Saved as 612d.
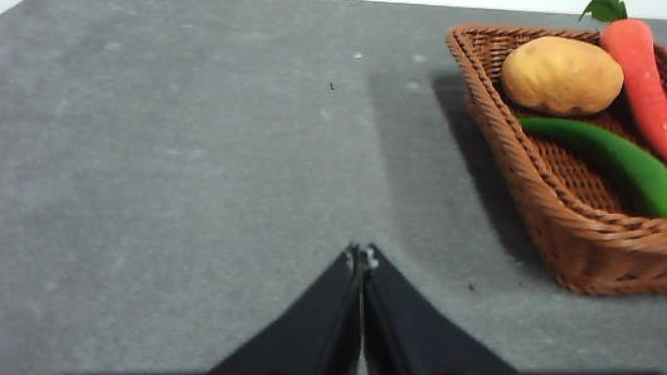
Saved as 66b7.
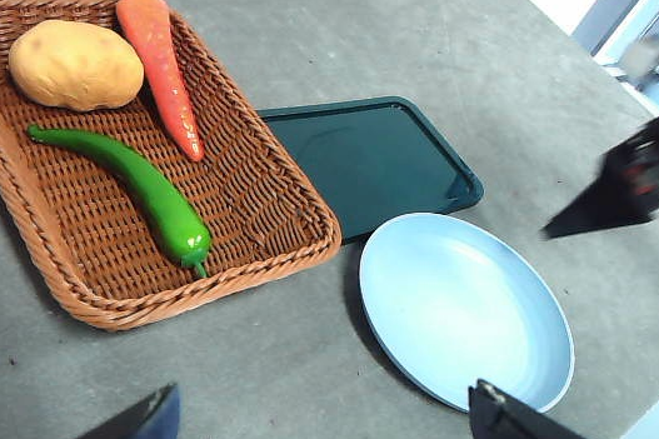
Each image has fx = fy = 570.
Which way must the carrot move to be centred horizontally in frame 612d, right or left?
left
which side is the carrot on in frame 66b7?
left
